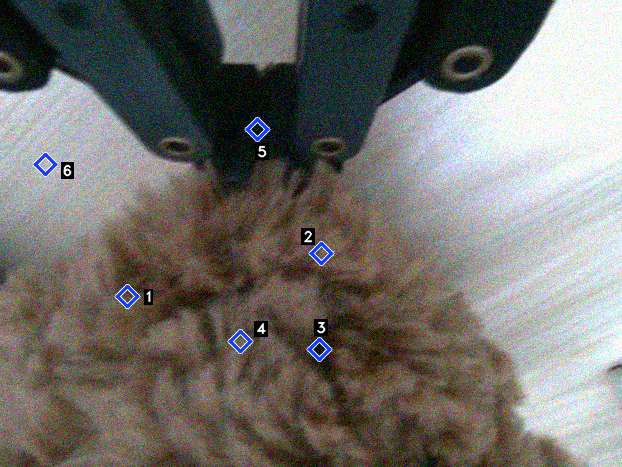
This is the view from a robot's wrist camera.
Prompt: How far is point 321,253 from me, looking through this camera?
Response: 2.8 inches.

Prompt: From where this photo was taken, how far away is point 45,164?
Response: 4.9 inches.

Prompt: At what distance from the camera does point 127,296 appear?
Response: 2.7 inches.

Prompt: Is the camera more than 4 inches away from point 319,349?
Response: No.

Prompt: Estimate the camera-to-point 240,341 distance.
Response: 2.5 inches.

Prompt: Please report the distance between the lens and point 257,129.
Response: 3.2 inches.

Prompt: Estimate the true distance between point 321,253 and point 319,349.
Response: 0.6 inches.

